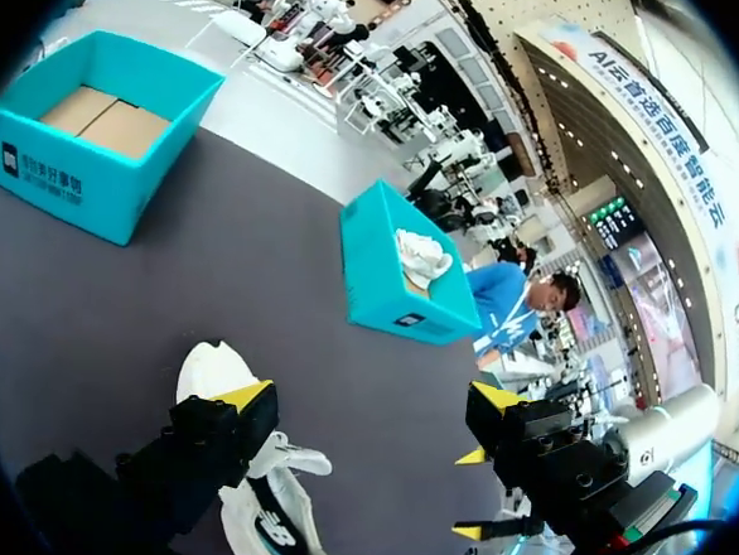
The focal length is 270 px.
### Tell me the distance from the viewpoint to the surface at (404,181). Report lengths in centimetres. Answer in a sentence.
In camera coordinates, the surface at (404,181) has a depth of 422.5 centimeters.

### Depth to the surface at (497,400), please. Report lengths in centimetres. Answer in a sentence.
The distance from the camera to the surface at (497,400) is 8.3 centimeters.

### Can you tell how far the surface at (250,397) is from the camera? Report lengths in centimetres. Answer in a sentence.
In this image, the depth of the surface at (250,397) is roughly 8.8 centimeters.

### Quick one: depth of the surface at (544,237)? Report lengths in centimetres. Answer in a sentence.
The distance between the lens and the surface at (544,237) is 630.1 centimeters.

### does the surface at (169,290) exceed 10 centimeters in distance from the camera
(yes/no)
Yes

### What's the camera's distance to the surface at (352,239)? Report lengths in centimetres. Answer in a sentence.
Measured from the camera, the surface at (352,239) is 58.4 centimeters away.

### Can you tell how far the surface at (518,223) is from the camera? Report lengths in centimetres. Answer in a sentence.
The z-distance from the camera to the surface at (518,223) is 645.5 centimeters.

